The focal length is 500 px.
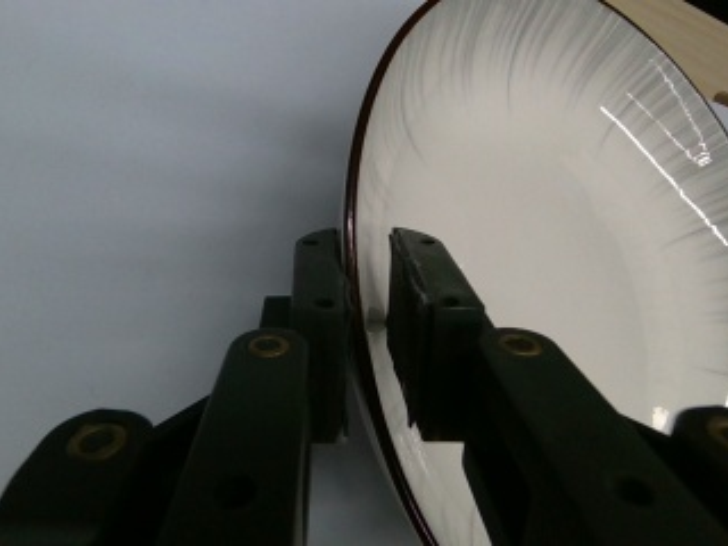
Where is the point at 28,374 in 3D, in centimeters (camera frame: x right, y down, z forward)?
(-6.6, 2.0, 9.2)

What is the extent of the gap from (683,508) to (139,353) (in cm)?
9.5

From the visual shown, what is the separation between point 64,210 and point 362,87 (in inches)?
3.62

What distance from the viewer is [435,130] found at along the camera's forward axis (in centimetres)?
14.0

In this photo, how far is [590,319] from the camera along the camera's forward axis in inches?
6.65

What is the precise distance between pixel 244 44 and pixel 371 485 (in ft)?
0.40

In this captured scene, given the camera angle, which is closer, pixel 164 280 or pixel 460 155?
pixel 164 280

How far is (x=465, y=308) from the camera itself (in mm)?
75

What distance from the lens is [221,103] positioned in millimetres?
128

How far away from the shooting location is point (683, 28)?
0.31m

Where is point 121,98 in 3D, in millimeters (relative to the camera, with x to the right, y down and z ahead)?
(-59, -42, 115)

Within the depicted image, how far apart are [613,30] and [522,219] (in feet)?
0.21

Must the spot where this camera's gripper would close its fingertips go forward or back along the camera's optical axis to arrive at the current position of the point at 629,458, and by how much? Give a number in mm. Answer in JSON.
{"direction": "back", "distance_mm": 58}

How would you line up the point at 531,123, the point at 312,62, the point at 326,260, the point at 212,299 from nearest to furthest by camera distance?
the point at 326,260
the point at 212,299
the point at 312,62
the point at 531,123

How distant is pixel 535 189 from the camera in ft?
0.55

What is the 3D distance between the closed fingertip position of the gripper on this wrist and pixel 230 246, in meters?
0.04

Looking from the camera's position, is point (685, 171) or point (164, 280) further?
point (685, 171)

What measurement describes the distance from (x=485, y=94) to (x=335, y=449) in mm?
112

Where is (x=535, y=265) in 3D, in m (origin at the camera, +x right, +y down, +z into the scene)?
(0.054, -0.003, 0.161)

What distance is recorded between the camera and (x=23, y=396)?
0.09 meters

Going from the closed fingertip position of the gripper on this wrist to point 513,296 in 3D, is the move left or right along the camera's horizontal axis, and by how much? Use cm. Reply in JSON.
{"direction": "right", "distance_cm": 4.2}

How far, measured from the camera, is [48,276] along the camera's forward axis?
98 millimetres

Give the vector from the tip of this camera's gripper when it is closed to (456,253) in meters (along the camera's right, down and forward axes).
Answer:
(0.023, -0.007, 0.027)

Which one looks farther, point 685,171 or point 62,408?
point 685,171

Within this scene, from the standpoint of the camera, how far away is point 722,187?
0.594ft

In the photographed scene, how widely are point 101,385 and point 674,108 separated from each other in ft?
0.64

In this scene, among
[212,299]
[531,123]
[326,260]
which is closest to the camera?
[326,260]
